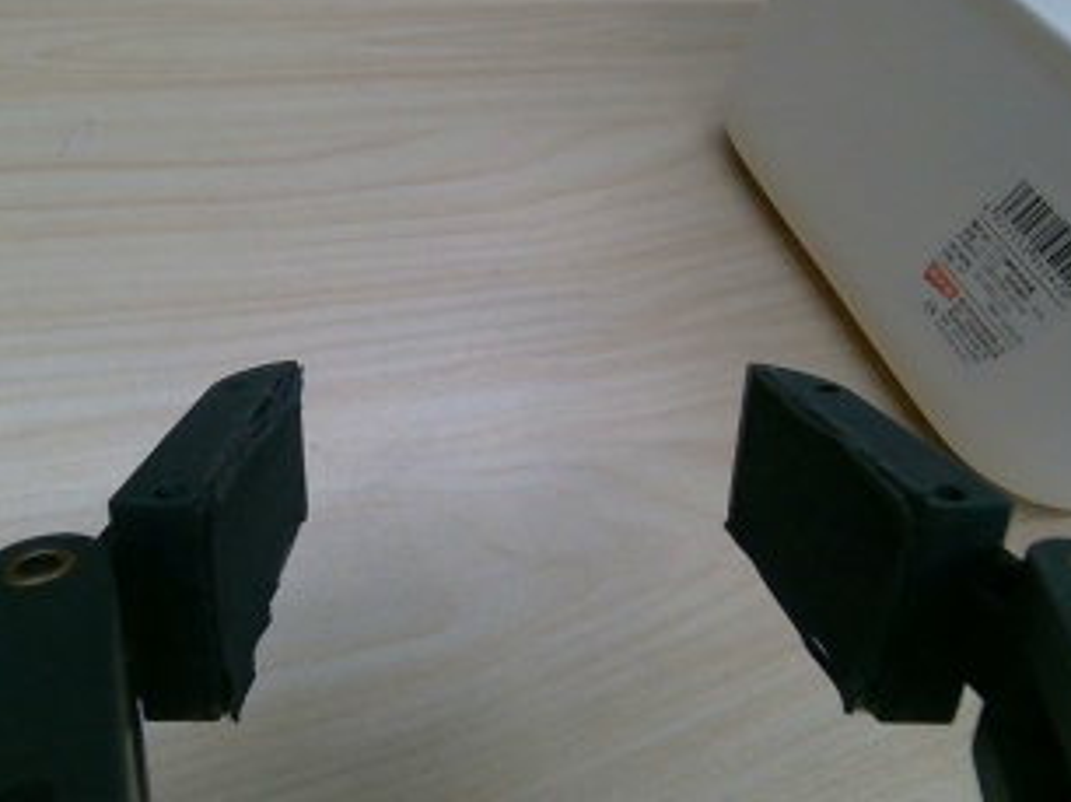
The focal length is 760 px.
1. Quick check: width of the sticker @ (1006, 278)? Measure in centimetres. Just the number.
3.5
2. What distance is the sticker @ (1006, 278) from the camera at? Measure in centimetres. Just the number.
15.9
